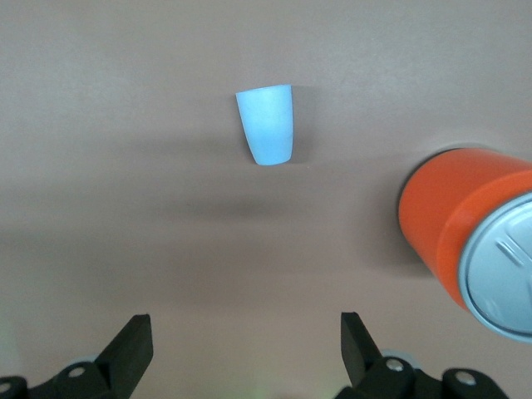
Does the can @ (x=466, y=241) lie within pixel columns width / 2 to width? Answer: Yes.
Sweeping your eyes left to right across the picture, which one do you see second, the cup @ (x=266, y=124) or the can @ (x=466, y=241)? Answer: The can.
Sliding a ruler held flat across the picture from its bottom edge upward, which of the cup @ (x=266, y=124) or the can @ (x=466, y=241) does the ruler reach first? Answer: The can.
